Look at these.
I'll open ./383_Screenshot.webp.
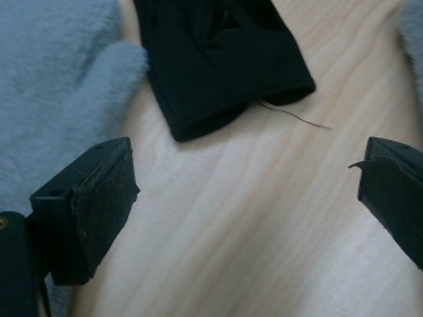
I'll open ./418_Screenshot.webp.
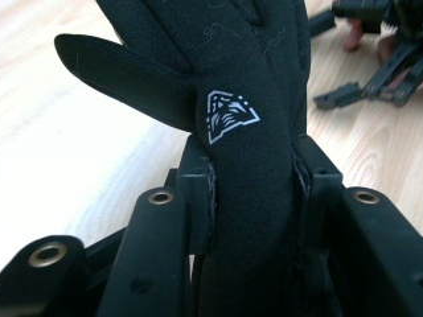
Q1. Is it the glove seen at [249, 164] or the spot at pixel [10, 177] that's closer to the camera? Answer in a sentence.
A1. Out of the glove seen at [249, 164] and the spot at pixel [10, 177], closest to the camera is the glove seen at [249, 164].

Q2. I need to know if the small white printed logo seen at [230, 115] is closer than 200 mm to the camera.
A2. Yep.

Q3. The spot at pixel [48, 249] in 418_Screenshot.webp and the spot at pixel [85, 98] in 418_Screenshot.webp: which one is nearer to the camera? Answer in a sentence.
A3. Of the spot at pixel [48, 249] in 418_Screenshot.webp and the spot at pixel [85, 98] in 418_Screenshot.webp, the one in front from the camera's view is the spot at pixel [48, 249] in 418_Screenshot.webp.

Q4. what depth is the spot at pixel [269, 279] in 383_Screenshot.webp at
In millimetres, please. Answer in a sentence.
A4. The estimated depth of the spot at pixel [269, 279] in 383_Screenshot.webp from the camera is 138 mm.

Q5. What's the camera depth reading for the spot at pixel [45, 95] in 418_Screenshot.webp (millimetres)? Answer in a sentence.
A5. The depth at the spot at pixel [45, 95] in 418_Screenshot.webp is 232 mm.

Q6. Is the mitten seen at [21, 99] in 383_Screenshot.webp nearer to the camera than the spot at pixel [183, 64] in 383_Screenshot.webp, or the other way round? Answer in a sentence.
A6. The nearer to the camera, of the spot at pixel [183, 64] in 383_Screenshot.webp and the mitten seen at [21, 99] in 383_Screenshot.webp, is the mitten seen at [21, 99] in 383_Screenshot.webp.

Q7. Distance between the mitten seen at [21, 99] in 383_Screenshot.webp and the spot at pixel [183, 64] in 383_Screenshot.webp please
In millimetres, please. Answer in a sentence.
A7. The distance separating the mitten seen at [21, 99] in 383_Screenshot.webp and the spot at pixel [183, 64] in 383_Screenshot.webp is roughly 87 mm.

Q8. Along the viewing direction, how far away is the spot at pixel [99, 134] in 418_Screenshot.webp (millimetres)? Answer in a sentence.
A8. The z-distance from the camera to the spot at pixel [99, 134] in 418_Screenshot.webp is 228 mm.

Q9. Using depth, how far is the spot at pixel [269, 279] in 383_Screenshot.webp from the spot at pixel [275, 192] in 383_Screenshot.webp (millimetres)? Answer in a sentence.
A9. A straight line from the spot at pixel [269, 279] in 383_Screenshot.webp to the spot at pixel [275, 192] in 383_Screenshot.webp would be 45 mm long.

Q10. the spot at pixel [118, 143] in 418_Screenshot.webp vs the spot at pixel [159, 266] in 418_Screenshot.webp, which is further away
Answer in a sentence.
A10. Given the spot at pixel [118, 143] in 418_Screenshot.webp and the spot at pixel [159, 266] in 418_Screenshot.webp, the farther one from the lens is the spot at pixel [118, 143] in 418_Screenshot.webp.

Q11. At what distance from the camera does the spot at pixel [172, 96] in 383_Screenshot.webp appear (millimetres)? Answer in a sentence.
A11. From the lens, the spot at pixel [172, 96] in 383_Screenshot.webp is about 169 mm away.

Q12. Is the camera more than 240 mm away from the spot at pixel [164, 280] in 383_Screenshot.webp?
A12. Nope.

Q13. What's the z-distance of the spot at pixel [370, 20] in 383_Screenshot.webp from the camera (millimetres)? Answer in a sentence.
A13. The distance from the camera to the spot at pixel [370, 20] in 383_Screenshot.webp is 209 mm.

